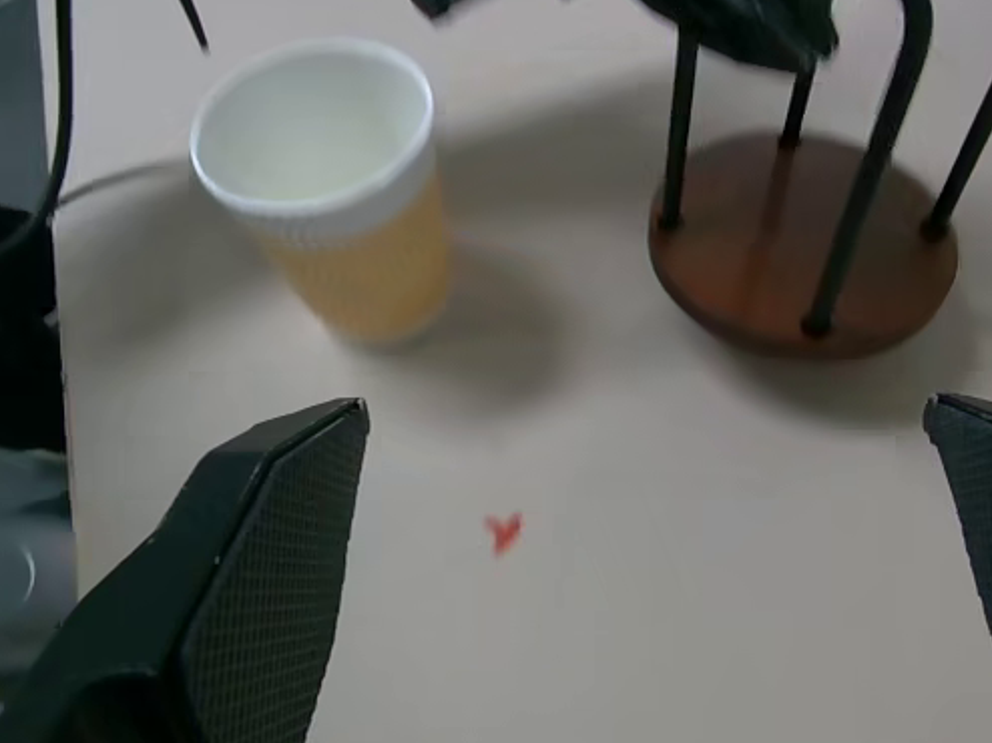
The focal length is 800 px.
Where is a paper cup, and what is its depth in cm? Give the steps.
Pixel: (314, 139)
Opposite edges: (303, 45), (334, 328)
Size in the image = sqrt((334 - 303)^2 + (328 - 45)^2) = 285 px
True size ≈ 9.4 cm
Distance from the camera = focal length * true size / size in the image = 800 * 9.4 / 285 = 26.4 cm
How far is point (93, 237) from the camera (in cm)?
31.9
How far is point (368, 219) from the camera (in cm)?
23.7
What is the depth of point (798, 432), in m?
0.265
